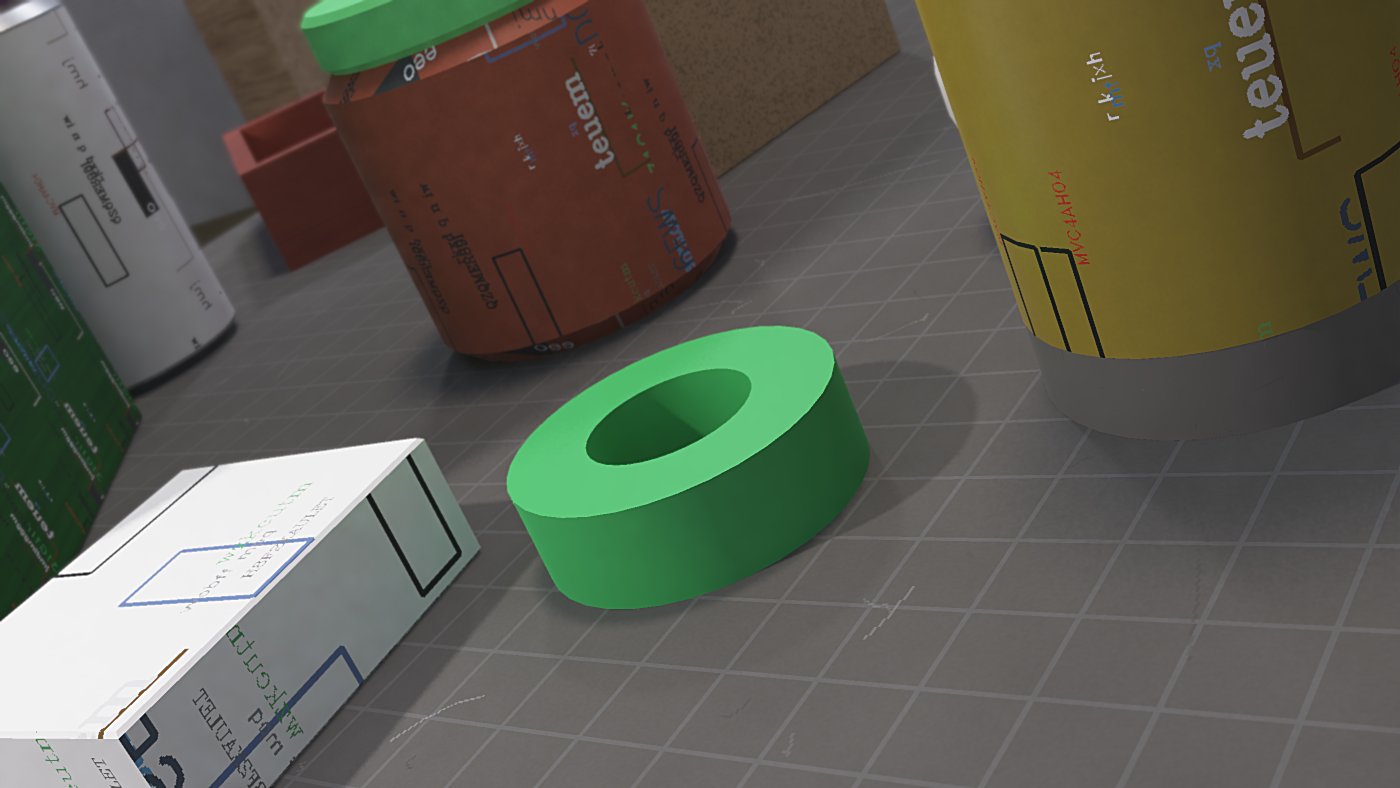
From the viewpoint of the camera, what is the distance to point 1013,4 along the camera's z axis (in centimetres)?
21.7

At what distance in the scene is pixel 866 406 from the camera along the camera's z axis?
0.294 meters

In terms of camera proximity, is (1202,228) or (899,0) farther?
(899,0)

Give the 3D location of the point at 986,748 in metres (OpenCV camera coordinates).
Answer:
(0.036, 0.045, 0.196)

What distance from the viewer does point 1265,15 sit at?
0.686 ft

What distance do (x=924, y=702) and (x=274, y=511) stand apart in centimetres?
13.6

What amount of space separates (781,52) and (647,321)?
13.8 cm

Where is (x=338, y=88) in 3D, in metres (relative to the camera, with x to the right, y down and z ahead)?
(-0.087, -0.073, 0.372)

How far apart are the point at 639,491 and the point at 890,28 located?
302 millimetres

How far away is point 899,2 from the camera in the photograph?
0.584 m

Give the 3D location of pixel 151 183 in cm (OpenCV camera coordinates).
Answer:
(-17.9, -6.9, 50.6)

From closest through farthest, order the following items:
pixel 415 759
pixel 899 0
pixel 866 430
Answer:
pixel 415 759, pixel 866 430, pixel 899 0

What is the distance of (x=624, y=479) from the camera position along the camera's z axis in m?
0.261

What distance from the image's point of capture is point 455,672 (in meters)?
0.265

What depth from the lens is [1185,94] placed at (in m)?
0.214

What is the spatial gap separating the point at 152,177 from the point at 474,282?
18.6 cm

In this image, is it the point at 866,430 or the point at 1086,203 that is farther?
the point at 866,430

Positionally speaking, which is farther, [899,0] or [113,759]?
[899,0]

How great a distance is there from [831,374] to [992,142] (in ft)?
0.166

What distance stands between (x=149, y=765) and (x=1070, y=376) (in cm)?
15.6

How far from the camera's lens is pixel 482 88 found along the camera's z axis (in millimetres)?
354

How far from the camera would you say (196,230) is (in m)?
4.249

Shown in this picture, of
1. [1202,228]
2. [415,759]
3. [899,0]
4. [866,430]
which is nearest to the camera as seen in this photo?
[1202,228]
